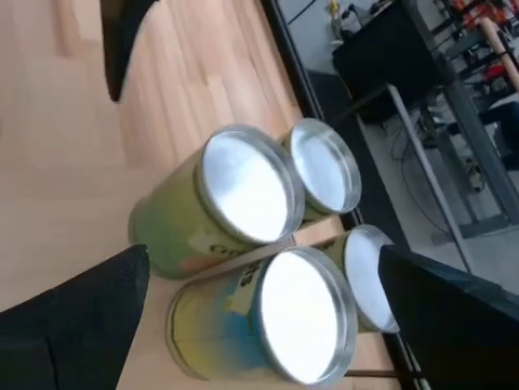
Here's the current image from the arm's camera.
Quick one: depth of the teal-sided can at pixel x=321, y=156? Roughly is fine. Answer: Approx. 23 cm.
What side-to-side motion aligns the claw with the teal-sided can at pixel x=321, y=156? Roughly is fine. Answer: Right: 5 cm.
